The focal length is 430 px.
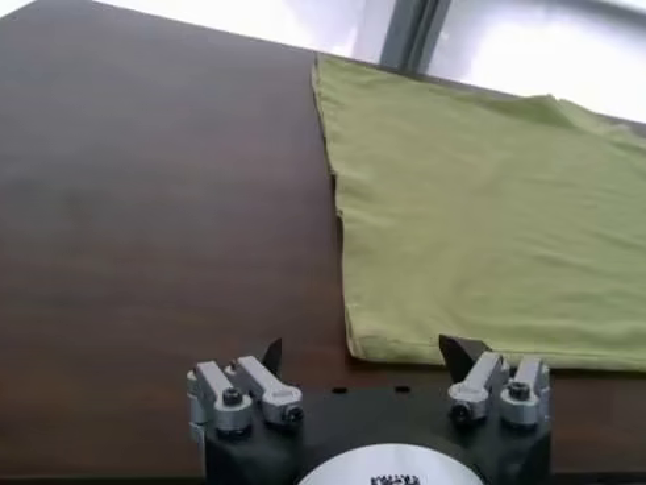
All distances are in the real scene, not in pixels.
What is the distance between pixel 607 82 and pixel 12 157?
100.7 centimetres

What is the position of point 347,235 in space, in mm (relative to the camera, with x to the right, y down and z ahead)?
(19, -5, 327)

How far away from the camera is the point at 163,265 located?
28.0 centimetres

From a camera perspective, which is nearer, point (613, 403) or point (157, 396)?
point (157, 396)

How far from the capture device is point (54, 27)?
0.502 metres

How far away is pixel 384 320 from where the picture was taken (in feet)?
0.886

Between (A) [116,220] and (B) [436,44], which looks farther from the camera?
(B) [436,44]

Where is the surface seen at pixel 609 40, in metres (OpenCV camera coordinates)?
(0.559, -0.393, 0.807)

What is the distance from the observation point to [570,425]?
0.246 meters

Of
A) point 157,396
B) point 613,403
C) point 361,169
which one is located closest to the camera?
point 157,396

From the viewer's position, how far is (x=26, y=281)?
0.830 feet

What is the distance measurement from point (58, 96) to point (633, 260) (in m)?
0.548

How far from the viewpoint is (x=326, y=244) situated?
32.3cm

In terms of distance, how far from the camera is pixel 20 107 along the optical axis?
377 millimetres

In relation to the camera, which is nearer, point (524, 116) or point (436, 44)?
point (524, 116)

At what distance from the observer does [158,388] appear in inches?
8.71

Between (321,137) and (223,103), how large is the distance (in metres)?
0.108

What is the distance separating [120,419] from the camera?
0.679 ft

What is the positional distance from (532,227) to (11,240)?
1.320 feet

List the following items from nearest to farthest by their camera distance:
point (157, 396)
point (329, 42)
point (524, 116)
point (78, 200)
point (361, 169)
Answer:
point (157, 396) < point (78, 200) < point (361, 169) < point (524, 116) < point (329, 42)

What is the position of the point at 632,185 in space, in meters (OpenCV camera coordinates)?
(0.378, -0.070, 0.505)

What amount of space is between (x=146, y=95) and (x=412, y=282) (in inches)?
12.50

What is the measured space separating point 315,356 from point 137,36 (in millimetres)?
473
